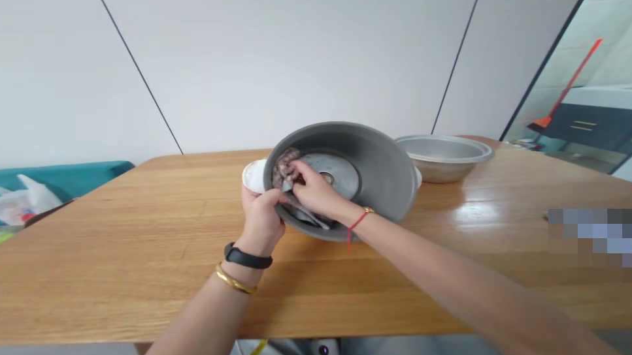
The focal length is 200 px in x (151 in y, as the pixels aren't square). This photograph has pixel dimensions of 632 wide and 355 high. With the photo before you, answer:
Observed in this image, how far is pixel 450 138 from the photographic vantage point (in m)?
0.617

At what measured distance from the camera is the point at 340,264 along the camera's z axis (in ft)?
1.199

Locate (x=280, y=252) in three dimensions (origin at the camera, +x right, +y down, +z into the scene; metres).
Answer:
(-0.069, 0.189, 0.403)

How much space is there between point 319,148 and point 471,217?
1.244 ft

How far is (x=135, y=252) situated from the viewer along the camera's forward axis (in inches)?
15.38

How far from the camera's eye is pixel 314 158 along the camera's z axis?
0.404 m

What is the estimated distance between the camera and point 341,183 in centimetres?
41.4

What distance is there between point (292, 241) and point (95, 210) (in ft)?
1.959

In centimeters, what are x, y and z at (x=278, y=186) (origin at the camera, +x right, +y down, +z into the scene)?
(-5.7, 1.7, 30.4)

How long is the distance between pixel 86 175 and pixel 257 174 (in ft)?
3.706

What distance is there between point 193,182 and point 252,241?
58.5cm

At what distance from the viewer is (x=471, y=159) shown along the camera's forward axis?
0.509m

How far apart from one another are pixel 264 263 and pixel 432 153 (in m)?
0.602

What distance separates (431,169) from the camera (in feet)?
1.845

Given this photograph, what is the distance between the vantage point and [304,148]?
0.417 metres

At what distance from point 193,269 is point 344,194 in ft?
1.079

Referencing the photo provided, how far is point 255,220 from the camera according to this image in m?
0.255

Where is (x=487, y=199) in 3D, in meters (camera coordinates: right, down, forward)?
(0.419, 0.068, 0.560)
